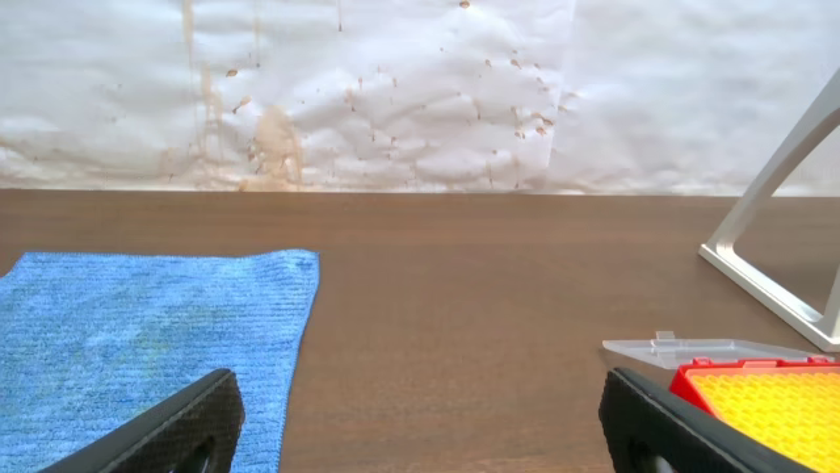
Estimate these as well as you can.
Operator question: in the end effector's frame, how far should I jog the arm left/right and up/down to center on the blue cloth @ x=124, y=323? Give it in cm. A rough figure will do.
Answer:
25 cm left / 15 cm down
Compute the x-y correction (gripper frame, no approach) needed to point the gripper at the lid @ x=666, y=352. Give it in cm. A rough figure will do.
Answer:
20 cm right / 17 cm down
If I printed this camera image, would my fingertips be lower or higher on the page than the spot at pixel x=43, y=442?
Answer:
Higher
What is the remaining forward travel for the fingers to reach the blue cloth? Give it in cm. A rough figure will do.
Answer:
Approximately 20 cm
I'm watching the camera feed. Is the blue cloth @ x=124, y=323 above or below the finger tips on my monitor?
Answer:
Above
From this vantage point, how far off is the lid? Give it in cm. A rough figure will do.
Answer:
Approximately 35 cm
